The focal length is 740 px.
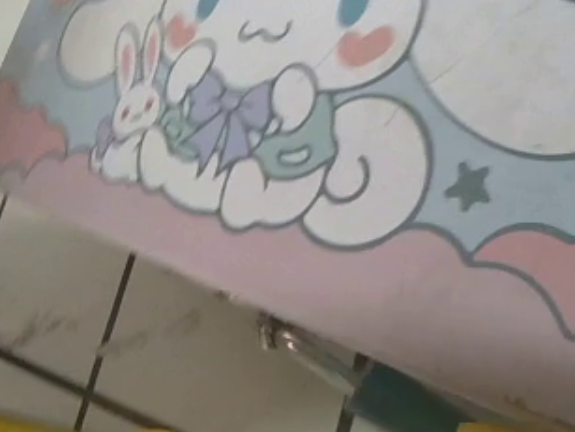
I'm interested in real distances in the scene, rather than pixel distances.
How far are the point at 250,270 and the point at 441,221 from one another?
0.099 feet

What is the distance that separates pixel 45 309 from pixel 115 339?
0.147 ft

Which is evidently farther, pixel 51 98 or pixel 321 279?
pixel 51 98

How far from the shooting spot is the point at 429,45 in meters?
0.095

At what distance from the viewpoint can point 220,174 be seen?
0.376 feet

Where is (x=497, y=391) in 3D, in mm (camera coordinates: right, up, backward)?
(22, -19, -78)

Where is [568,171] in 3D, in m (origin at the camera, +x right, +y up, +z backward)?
(0.030, 0.005, -0.078)

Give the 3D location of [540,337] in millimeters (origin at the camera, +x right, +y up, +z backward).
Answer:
(26, -13, -76)

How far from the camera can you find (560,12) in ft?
0.276

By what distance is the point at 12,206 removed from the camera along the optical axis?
1.016 feet

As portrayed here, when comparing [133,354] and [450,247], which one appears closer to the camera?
[450,247]

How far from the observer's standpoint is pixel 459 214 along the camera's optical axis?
0.085 m

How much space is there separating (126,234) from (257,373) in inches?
3.24

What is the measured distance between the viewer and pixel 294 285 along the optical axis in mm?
99

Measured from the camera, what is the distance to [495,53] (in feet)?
0.290

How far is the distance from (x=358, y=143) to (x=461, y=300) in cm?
2.7

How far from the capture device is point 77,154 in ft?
0.475

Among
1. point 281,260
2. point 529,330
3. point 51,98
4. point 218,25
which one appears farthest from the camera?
point 51,98

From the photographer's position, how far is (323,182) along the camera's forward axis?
0.329 feet

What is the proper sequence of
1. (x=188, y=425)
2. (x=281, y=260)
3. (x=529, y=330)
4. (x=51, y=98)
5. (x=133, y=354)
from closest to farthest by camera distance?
1. (x=529, y=330)
2. (x=281, y=260)
3. (x=51, y=98)
4. (x=188, y=425)
5. (x=133, y=354)

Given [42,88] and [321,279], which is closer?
[321,279]

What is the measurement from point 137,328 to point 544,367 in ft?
0.575

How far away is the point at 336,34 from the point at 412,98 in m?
0.019
